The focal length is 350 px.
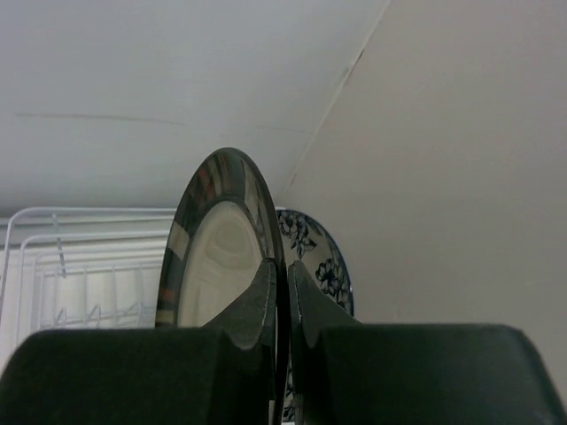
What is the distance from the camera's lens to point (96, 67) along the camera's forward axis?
33.9 cm

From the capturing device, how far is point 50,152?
0.396 metres

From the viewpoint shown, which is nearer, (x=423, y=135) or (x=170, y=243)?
(x=170, y=243)

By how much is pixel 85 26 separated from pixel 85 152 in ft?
0.507

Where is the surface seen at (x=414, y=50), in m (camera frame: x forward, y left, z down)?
(0.370, -0.133, -0.179)

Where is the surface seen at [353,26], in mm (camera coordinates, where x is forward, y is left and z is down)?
(402, -74, -222)

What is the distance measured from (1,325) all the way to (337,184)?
16.64 inches

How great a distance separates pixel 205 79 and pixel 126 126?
0.355 ft

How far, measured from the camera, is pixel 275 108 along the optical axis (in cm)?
46.3

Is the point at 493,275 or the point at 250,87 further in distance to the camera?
the point at 250,87

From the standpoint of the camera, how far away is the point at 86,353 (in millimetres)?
32

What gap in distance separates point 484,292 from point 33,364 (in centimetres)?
35.5

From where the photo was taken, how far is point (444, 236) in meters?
0.351

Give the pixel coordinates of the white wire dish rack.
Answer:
(54, 266)

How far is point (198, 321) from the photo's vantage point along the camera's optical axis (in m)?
0.221

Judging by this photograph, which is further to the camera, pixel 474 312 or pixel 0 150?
pixel 0 150

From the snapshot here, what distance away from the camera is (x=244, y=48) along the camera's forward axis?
378 mm

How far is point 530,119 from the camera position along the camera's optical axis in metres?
0.278
